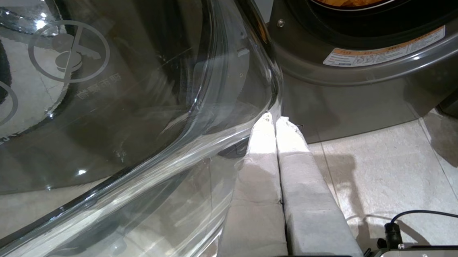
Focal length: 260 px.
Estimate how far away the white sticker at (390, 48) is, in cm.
53.7
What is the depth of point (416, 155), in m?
0.806
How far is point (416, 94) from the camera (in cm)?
67.0
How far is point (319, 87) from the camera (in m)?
0.545
